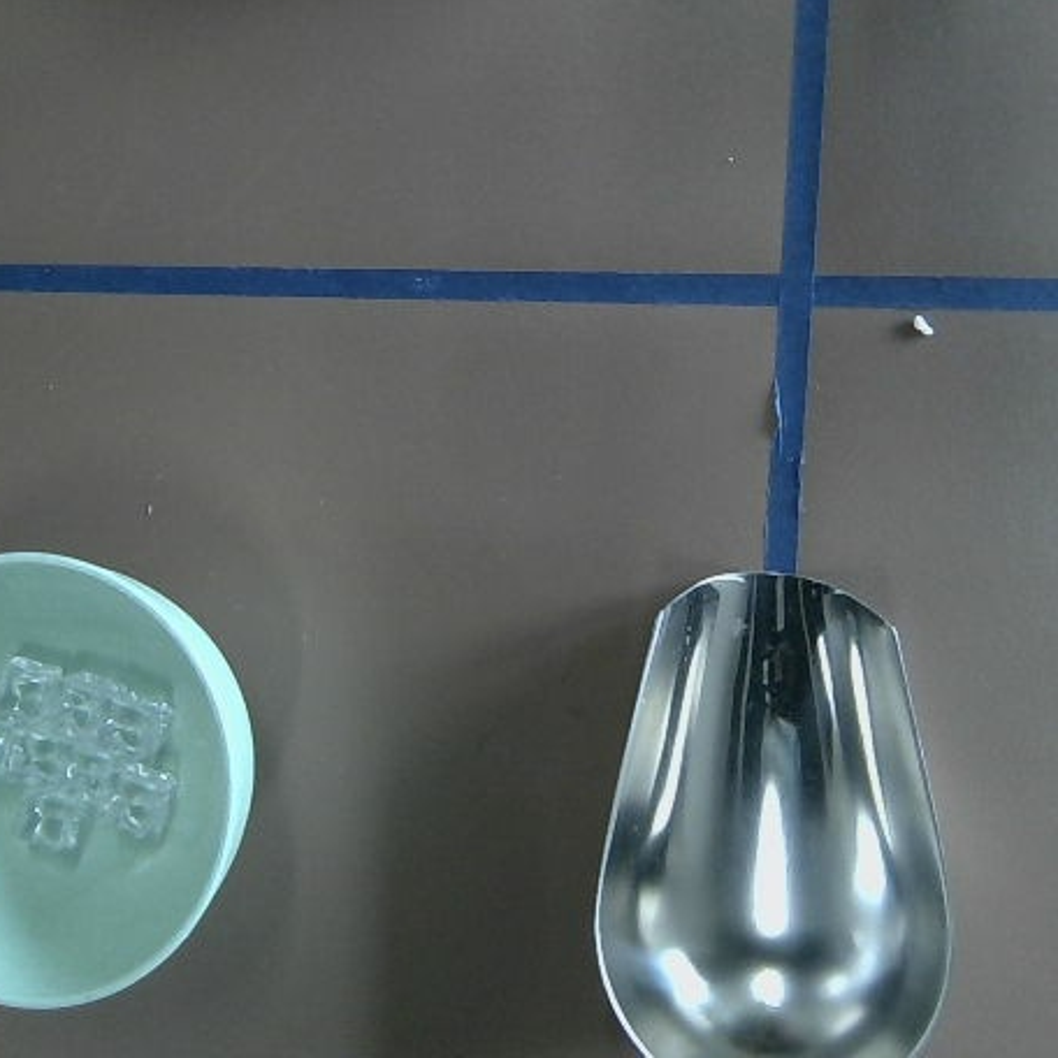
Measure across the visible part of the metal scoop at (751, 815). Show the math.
Real size ≈ 9.3 cm
Opposite edges: (611, 815), (933, 815)
Size in the image = 933 - 611 = 322 px
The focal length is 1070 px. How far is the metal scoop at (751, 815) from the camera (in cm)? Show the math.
Depth = focal length × real size / size in the image = 1070 × 9.3 / 322 = 30.9 cm
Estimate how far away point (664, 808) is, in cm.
31.5
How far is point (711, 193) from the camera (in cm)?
34.3
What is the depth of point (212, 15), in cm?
37.2
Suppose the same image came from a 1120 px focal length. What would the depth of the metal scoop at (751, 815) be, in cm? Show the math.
Depth = focal length × real size / size in the image = 1120 × 9.3 / 322 = 32.3 cm
